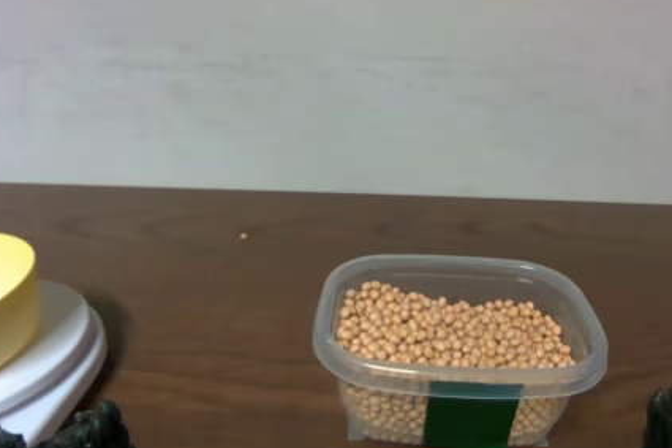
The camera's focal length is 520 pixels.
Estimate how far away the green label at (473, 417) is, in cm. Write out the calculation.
Physical span ≈ 4.5 cm
Edge pixels: (428, 411), (510, 423)
Span in pixels = √((510 − 428)² + (423 − 411)²) = 83 px
Depth = focal length × physical span / span in pixels = 520 × 4.5 / 83 = 28.2 cm
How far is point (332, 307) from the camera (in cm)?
29.7
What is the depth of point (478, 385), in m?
0.250
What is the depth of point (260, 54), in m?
0.544
